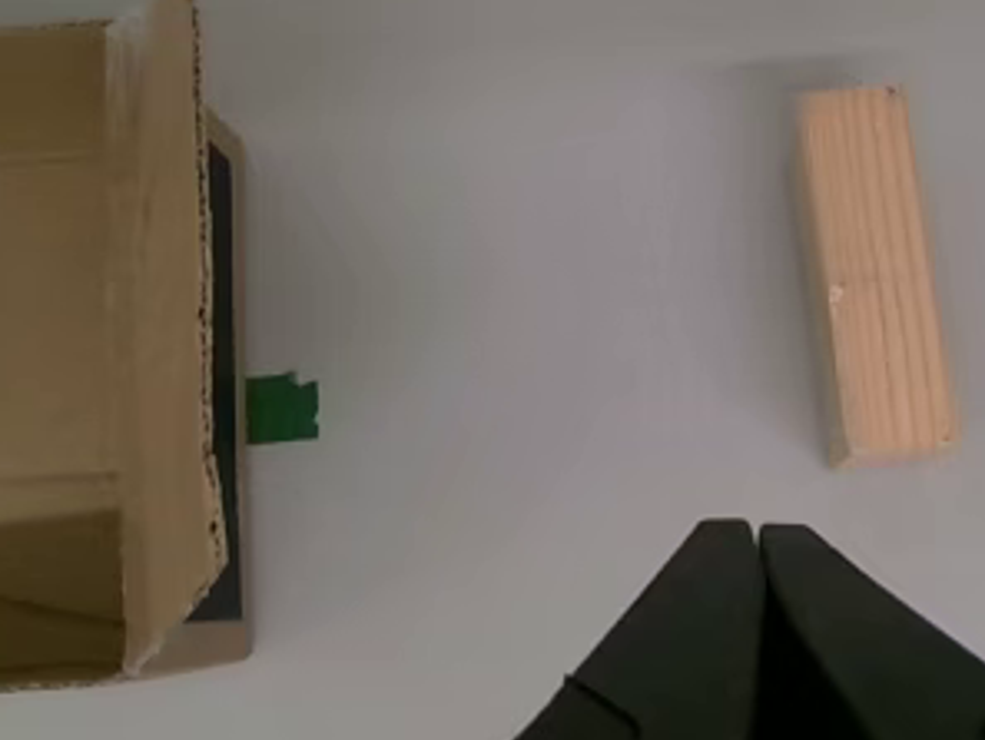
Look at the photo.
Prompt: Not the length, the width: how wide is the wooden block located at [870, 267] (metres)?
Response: I'd say 0.038m.

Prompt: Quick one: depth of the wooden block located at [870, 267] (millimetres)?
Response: The depth is 428mm.

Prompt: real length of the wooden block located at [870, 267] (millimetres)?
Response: Estimated 125mm.

